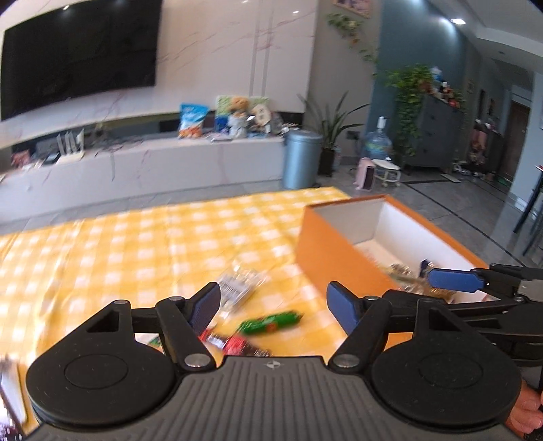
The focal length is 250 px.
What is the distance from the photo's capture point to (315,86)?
180.2cm

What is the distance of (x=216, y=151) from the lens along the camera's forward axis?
1515 millimetres

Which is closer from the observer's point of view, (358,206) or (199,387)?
(199,387)

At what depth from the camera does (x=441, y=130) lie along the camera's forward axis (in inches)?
90.48

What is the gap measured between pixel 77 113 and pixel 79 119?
0.166 feet

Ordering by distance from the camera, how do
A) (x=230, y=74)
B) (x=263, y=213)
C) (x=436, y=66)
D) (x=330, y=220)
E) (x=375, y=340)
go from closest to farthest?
1. (x=375, y=340)
2. (x=330, y=220)
3. (x=263, y=213)
4. (x=230, y=74)
5. (x=436, y=66)

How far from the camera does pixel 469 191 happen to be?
2.37 m

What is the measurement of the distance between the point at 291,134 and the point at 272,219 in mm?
1167

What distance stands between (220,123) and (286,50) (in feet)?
2.49

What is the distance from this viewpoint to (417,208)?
170.0 cm

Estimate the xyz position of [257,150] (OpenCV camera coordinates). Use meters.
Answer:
(-0.108, -0.506, 1.625)

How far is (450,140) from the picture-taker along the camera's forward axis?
247.7 centimetres

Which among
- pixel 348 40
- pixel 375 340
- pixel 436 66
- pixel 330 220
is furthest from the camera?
pixel 436 66

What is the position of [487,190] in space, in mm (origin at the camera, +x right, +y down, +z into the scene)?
(3068, -525, 2629)

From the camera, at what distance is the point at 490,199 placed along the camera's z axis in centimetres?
227.7

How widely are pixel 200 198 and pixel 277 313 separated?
1.27 metres

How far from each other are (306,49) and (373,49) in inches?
29.48

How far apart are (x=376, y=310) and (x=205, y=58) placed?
70.23 inches

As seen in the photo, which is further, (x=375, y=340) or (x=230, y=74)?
(x=230, y=74)

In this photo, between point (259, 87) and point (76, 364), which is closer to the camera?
point (76, 364)

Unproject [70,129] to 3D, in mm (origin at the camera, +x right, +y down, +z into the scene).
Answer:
(-1341, -646, 1174)

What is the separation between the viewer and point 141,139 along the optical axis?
4.830 ft

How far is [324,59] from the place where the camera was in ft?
5.57
